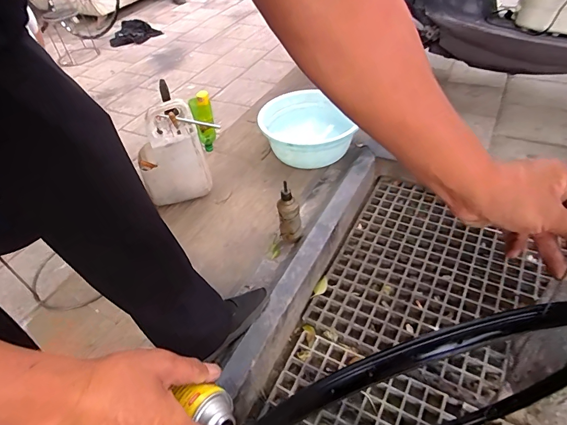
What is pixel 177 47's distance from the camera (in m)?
2.37

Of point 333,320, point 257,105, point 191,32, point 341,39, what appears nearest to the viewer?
point 341,39

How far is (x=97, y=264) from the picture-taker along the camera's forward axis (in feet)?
2.06

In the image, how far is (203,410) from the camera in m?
0.38

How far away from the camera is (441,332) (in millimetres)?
398

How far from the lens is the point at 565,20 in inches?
48.67

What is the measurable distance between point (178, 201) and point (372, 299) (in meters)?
0.75

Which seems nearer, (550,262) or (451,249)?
(550,262)

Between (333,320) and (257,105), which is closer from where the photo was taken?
(333,320)

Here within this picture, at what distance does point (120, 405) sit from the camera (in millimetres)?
320

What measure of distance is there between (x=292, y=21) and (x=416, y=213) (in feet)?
3.38

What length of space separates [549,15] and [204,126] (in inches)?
46.21

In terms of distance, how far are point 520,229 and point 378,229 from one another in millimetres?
852

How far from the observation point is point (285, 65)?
193.6cm

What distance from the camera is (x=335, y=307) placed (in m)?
1.03

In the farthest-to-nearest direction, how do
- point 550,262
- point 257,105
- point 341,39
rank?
point 257,105 → point 550,262 → point 341,39

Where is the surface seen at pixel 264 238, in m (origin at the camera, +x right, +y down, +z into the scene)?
(-0.060, 0.080, 1.131)

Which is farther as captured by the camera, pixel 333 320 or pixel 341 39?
pixel 333 320

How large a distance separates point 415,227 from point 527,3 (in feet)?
2.92

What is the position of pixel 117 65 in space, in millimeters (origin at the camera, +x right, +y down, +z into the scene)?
(-1008, -894, 2237)

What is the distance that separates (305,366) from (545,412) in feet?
1.66

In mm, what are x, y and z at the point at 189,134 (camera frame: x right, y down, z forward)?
(-293, -242, 1158)

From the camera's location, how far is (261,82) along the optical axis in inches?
73.49
